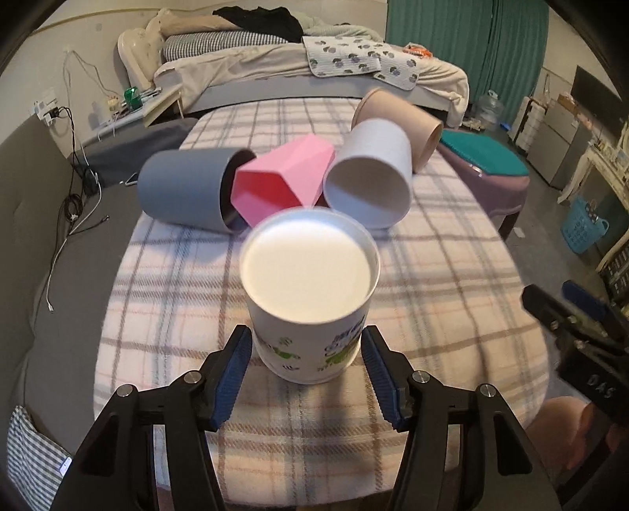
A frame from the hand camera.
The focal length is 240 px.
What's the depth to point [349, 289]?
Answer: approx. 8.5 cm
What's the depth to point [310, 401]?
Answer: approx. 12.8 cm
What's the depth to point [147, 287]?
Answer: approx. 17.1 cm
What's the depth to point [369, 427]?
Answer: approx. 11.8 cm
